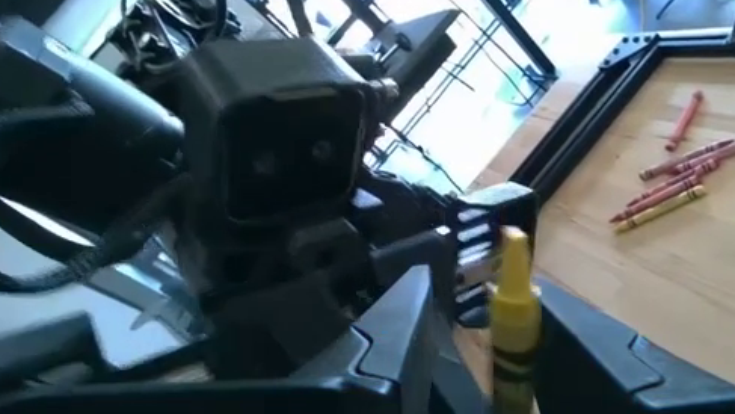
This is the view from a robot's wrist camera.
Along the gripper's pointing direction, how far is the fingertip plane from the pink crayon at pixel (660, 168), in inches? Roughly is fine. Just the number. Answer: 15
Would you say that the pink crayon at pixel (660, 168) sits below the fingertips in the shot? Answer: no
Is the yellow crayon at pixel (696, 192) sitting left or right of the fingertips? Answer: right
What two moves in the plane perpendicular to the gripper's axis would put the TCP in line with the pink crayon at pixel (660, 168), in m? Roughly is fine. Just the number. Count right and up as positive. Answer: [0.21, -0.08]
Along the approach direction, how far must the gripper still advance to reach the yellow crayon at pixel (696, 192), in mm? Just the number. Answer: 328
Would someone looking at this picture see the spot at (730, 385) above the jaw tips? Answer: no
